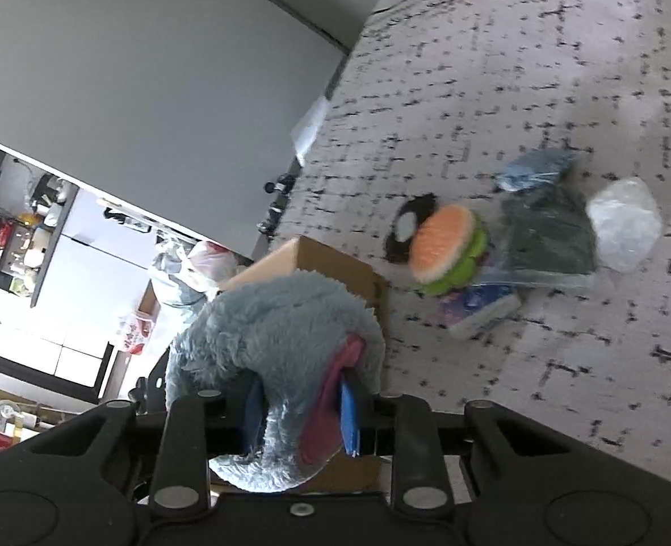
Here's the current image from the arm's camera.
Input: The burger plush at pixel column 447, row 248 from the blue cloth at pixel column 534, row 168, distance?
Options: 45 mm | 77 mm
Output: 77 mm
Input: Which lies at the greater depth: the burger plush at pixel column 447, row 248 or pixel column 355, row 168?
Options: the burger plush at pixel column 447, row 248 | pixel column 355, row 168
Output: pixel column 355, row 168
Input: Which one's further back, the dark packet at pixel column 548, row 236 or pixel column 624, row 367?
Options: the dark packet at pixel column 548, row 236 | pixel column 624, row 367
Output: the dark packet at pixel column 548, row 236
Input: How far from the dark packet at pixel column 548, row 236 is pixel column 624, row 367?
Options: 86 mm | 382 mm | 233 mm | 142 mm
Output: 86 mm
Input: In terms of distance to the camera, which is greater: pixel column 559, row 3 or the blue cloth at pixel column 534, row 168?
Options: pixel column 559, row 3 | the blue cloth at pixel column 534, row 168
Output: pixel column 559, row 3
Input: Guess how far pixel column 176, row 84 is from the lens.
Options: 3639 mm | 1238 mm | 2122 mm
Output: 1238 mm
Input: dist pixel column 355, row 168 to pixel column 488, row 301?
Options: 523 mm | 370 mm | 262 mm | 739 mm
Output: 262 mm
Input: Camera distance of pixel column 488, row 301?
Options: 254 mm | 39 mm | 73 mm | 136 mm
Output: 254 mm
